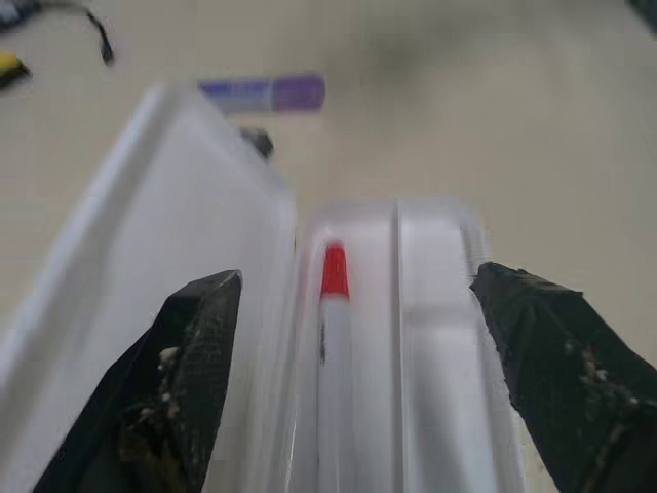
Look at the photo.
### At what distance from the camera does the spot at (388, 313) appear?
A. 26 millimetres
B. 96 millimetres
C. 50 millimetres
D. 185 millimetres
D. 185 millimetres

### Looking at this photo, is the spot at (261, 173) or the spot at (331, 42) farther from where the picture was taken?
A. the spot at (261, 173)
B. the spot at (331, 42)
B. the spot at (331, 42)

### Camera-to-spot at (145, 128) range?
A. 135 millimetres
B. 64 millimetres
A. 135 millimetres

